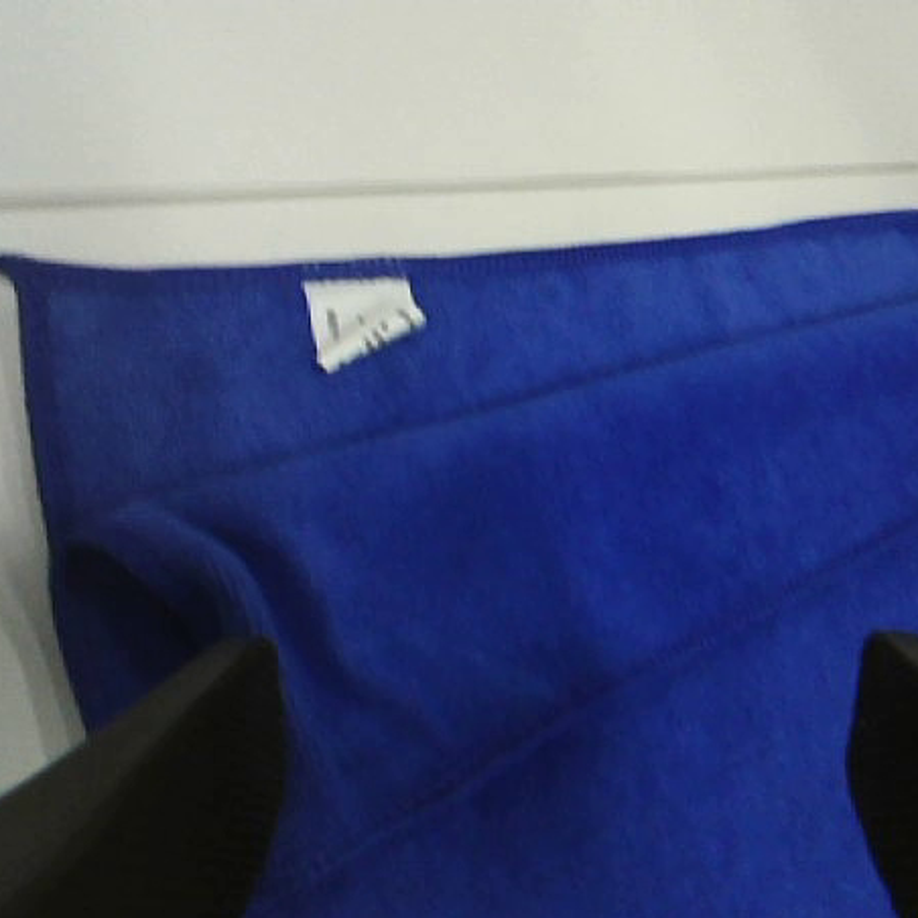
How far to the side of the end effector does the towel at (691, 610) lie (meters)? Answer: Right: 0.032m
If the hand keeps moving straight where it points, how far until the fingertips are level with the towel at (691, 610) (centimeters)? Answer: Around 10.9cm
